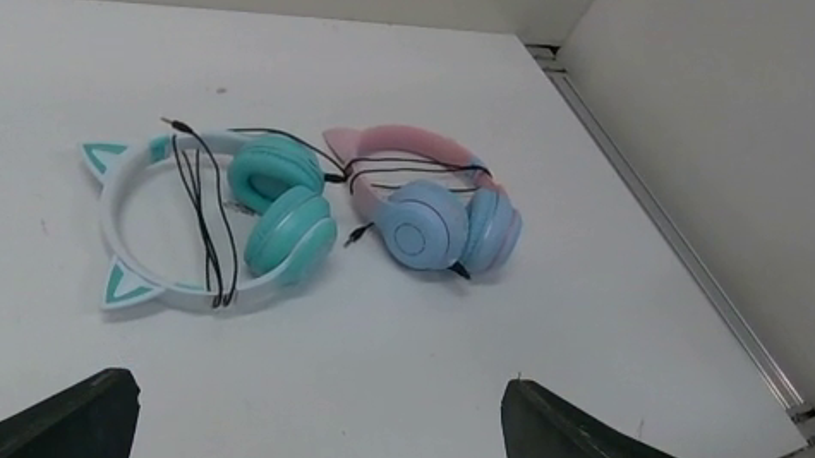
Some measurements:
[request] Along the tool's pointing axis, how far past the tip is the cat ear located at <127, 289>? (Unit: centimetres) Round it.
[reply] 27
[request] Is the cat ear located at <127, 289> left or right of the robot hand?
[reply] left
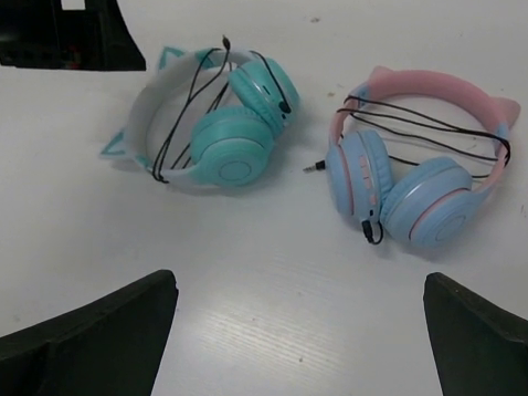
[request] Along the tool's pointing axis, how far past the tip is the headband located at <497, 113>? (Unit: centimetres) Round it.
[reply] 29
[request] Is the headband located at <497, 113> left or right of the robot hand?
[reply] right
